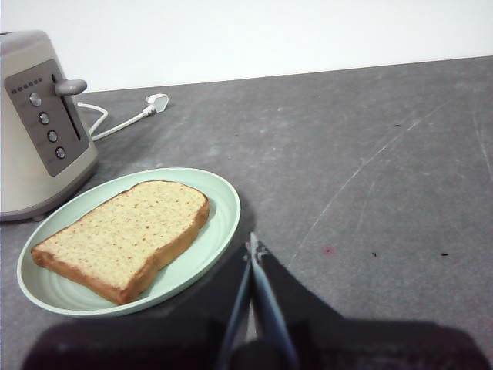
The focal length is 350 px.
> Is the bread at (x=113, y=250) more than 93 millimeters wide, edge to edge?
yep
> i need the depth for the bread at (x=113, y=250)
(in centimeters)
Seen from the camera, the bread at (x=113, y=250) lies at a depth of 30 centimeters.
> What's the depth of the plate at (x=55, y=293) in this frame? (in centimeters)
The plate at (x=55, y=293) has a depth from the camera of 29 centimeters.
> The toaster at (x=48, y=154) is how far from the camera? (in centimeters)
The camera sees the toaster at (x=48, y=154) at a depth of 37 centimeters.
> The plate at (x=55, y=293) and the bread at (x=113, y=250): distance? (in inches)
The estimated distance from the bread at (x=113, y=250) to the plate at (x=55, y=293) is 2 inches.
